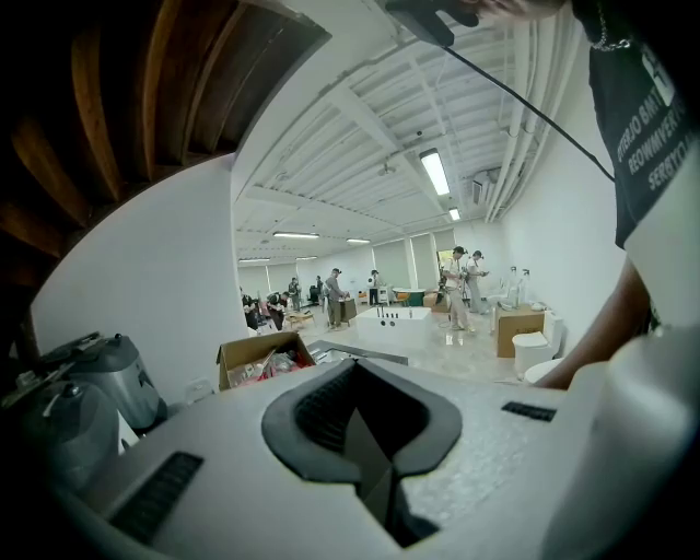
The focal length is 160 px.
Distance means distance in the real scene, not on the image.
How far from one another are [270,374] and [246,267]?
15.924ft

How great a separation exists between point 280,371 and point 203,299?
856 millimetres

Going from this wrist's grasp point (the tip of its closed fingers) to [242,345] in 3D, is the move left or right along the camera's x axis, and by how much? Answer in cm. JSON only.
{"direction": "left", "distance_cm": 67.9}

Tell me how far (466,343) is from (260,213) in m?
4.614

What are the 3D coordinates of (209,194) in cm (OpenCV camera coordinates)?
(-125.1, -75.5, 107.3)

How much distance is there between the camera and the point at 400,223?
182.56 inches

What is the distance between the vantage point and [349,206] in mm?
3395

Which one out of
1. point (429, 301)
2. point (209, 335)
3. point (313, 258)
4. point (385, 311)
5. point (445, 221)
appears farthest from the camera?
point (313, 258)

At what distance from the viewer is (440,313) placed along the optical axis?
173.92 inches

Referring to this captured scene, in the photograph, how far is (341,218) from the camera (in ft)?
12.722

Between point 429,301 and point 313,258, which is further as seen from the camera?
point 313,258

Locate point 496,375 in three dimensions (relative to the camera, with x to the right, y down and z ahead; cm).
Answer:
(189.1, 126.3, 160.6)

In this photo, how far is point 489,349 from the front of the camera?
2.198 metres

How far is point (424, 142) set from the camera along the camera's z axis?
4.216 ft

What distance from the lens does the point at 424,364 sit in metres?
2.333

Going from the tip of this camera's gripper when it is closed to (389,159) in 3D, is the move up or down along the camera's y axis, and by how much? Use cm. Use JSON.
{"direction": "up", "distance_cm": 137.8}

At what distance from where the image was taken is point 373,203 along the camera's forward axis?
133.95 inches

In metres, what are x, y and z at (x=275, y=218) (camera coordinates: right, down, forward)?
(-1.685, -1.351, 3.253)

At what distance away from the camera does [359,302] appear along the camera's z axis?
5.504m

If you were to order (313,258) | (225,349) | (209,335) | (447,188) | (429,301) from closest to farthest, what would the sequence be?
(225,349), (209,335), (447,188), (429,301), (313,258)

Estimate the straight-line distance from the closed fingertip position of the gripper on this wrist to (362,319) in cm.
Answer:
359.8

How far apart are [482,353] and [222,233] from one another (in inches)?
147.15

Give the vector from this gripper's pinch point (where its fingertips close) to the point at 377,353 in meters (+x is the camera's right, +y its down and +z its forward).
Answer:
(0.196, 0.557, 1.194)

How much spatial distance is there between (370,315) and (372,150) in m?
2.997

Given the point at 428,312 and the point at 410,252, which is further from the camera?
the point at 410,252

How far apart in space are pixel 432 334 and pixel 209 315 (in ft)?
12.288

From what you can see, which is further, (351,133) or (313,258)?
(313,258)
